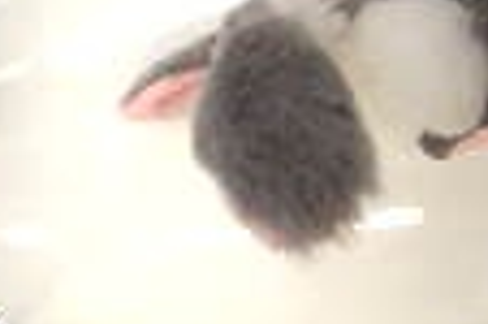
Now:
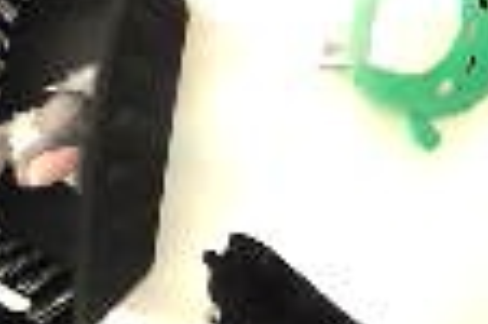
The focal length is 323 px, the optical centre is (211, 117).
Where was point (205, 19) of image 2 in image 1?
out of view
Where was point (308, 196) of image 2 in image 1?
out of view
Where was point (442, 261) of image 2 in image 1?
out of view
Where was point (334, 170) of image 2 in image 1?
out of view
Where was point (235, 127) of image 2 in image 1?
out of view
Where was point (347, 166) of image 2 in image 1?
out of view
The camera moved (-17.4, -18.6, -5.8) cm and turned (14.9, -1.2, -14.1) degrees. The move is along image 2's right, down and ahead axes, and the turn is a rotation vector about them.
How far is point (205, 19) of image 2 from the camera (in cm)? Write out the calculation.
In image 1: out of view, so can't triangulate
Depth by eye ≈ 32.2 cm
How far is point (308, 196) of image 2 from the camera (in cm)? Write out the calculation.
In image 1: out of view, so can't triangulate
Depth by eye ≈ 27.6 cm
